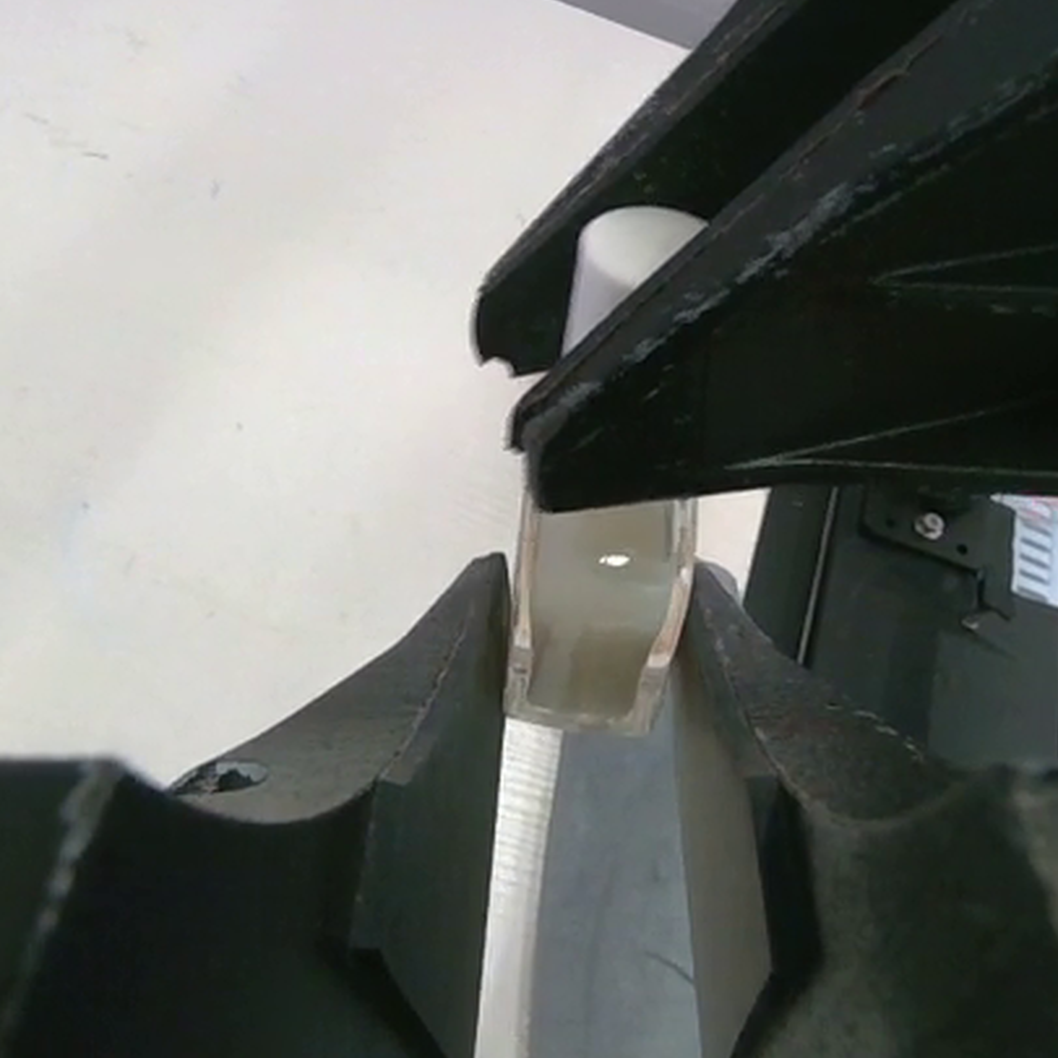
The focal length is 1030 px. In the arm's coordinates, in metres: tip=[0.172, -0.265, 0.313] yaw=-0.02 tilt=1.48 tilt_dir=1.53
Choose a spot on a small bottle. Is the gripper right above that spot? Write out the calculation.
Small bottle: pixel (603, 577)
Where the gripper would land: (588, 581)
Error right in the picture ≈ -0.004 m
Error up in the picture ≈ -0.014 m
Picture right, in the arm's axes = (cos(yaw), sin(yaw)) = (cos(-0.02), sin(-0.02)) = (1.000, -0.020)
Picture up, in the arm's axes = (-sin(yaw), cos(yaw)) = (0.020, 1.000)
Move = error right × picture right + error up × picture up = -0.004 × (1.000, -0.020) + (-0.014) × (0.020, 1.000) = (-0.004, -0.014) m
Target = tip + move = (0.172, -0.265) + (-0.004, -0.014) = (0.168, -0.279) m
Distance to move = √((-0.004)² + (-0.014)²) = 0.015 m
Lined up (within 0.02 m)? 0.015 < 0.02, so yes
